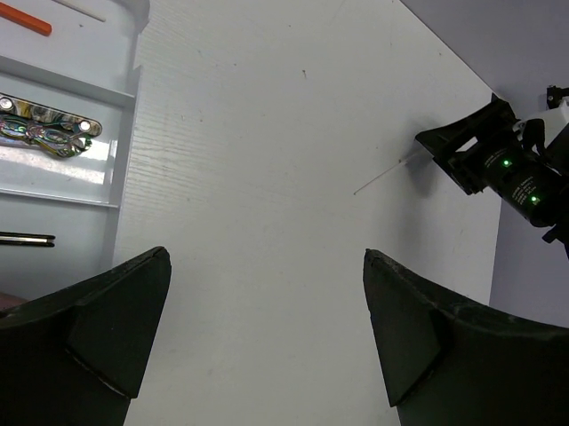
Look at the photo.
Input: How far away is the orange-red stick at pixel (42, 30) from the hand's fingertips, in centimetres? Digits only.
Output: 22.9
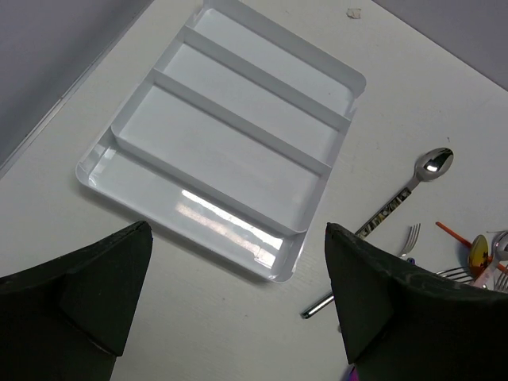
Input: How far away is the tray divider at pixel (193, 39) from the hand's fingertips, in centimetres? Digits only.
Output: 37.1
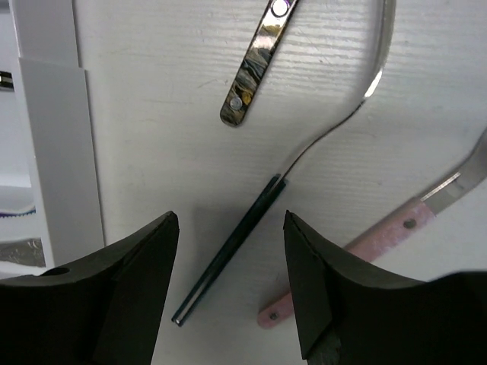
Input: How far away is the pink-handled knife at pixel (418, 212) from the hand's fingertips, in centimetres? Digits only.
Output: 9.4
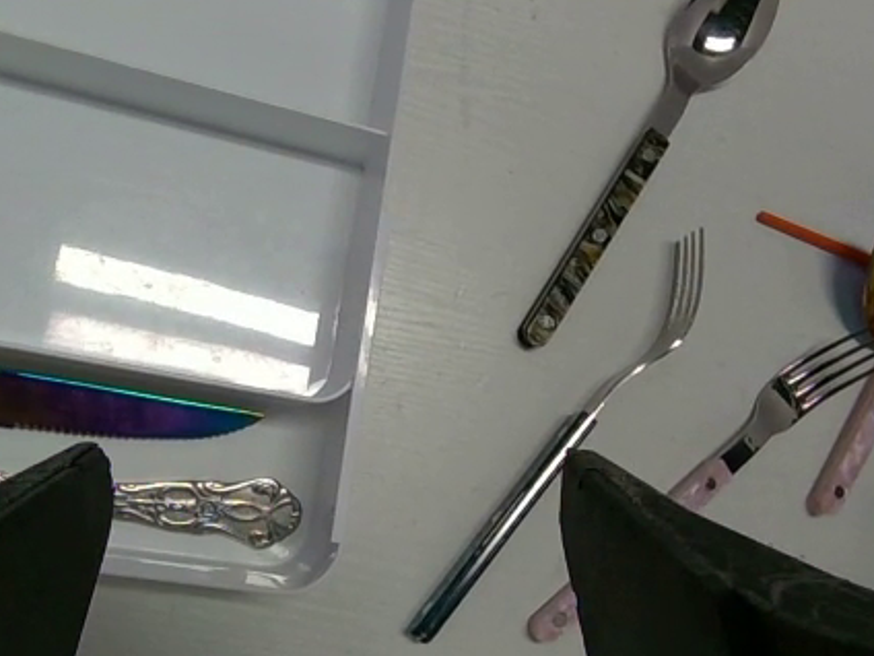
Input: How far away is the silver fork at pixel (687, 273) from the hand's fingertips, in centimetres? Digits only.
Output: 27.8
